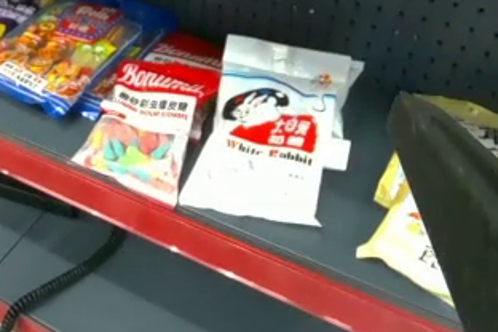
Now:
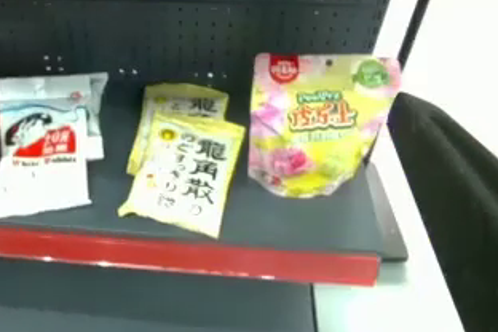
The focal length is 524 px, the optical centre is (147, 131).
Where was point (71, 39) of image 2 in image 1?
[332, 6]
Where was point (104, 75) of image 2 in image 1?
[360, 64]
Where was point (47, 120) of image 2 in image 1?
[282, 101]
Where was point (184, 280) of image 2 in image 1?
out of view
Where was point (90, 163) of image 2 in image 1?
[326, 173]
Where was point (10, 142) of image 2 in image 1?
[228, 116]
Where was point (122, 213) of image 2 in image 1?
[361, 254]
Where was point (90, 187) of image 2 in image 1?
[319, 204]
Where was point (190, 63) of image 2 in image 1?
[494, 75]
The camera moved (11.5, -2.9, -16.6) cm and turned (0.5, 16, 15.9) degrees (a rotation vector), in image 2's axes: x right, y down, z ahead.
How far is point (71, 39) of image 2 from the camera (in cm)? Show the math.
In image 1: (332, 6)
Lens distortion: small
With the camera's turn undone = (332, 6) rotated by (-0.5, -16, -15.9) degrees = (142, -8)
Disparity in x = 142 - 71 = 71 px
Pixels from centre = 142 - 147 = -5 px
Depth = (focal length * move right - pixels from centre * move ahead) / disparity = (524 * 11.5 - (-5) * (-16.6)) / 71 = (6026 - 83) / 71 = 5943 / 71 = 83.7 cm
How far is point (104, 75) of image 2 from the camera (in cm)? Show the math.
In image 1: (360, 64)
Lens distortion: small
With the camera's turn undone = (360, 64) rotated by (-0.5, -16, -15.9) degrees = (181, 40)
Disparity in x = 181 - 104 = 77 px
Pixels from centre = 181 - 147 = 34 px
Depth = (focal length * move right - pixels from centre * move ahead) / disparity = (524 * 11.5 - 34 * (-16.6)) / 77 = (6026 - (-564.4)) / 77 = 6590.4 / 77 = 85.6 cm
